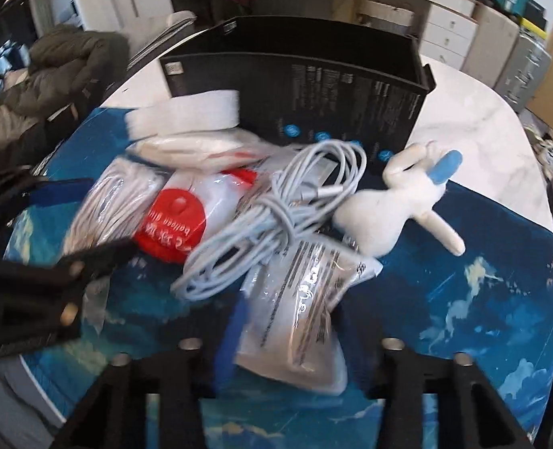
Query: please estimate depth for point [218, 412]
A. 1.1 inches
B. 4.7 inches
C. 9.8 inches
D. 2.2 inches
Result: B
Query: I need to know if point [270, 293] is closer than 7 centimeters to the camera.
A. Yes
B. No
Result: B
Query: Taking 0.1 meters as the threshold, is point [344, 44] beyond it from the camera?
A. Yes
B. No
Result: A
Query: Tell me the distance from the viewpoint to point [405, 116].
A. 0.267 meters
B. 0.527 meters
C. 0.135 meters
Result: C
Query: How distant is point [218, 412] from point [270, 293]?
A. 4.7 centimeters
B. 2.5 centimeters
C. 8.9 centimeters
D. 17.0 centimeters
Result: C
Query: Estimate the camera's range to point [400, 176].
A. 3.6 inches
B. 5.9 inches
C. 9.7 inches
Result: B
